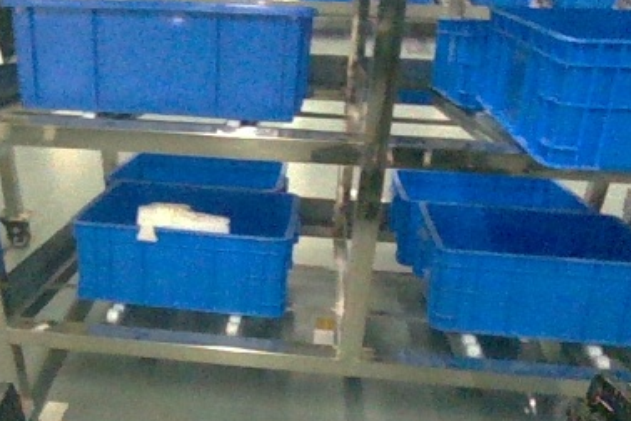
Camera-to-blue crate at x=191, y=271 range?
It's about 1285 mm away.
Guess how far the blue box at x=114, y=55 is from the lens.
1044 mm from the camera.
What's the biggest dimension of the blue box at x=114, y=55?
Roughly 455 mm.
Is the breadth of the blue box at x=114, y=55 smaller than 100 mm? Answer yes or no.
No
